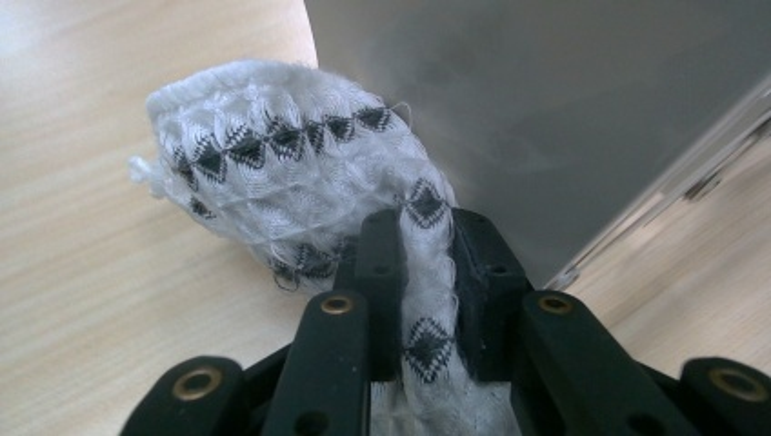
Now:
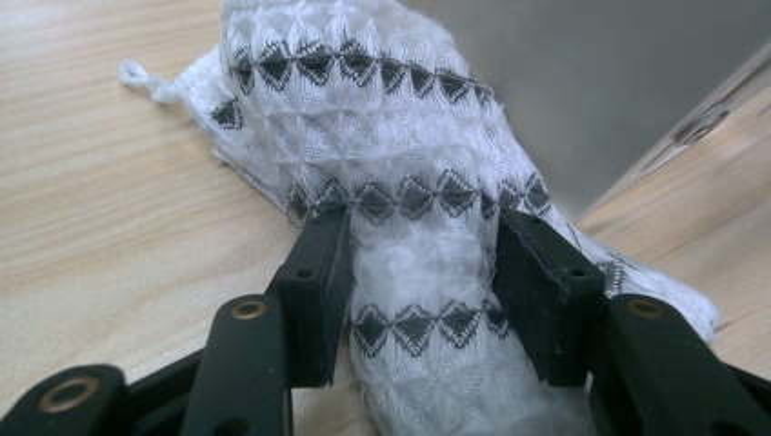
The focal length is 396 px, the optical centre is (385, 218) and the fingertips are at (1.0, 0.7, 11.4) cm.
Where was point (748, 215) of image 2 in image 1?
[653, 302]
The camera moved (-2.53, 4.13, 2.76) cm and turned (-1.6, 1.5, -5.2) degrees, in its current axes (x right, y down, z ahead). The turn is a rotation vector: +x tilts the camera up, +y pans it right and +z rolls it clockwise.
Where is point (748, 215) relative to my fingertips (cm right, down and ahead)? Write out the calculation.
Match in image 1: (653, 302)
Lens distortion: small
Corrected for the turn = (653, 302) rotated by (1.6, -1.5, 5.2) degrees = (629, 312)
Parallax in x = 629 - 748 = -119 px
Pixels from centre = 629 - 385 = 244 px
Depth = (focal length × move right - pixels from centre × move ahead) / parallax = (396 × (-2.53) - 244 × 2.76) / (-119) = (-1001.88 - 673.44) / (-119) = -1675.32 / (-119) = 14.1 cm
Right of the camera ≈ 13.1 cm
Down from the camera ≈ -0.1 cm
From the fingertips = (right, down, depth) - fingertips = (13.1, -0.1, 14.1) - (1.0, 0.7, 11.4) = (12.1, -0.8, 2.7) cm
If I closed now, would that point be between the fingertips? no
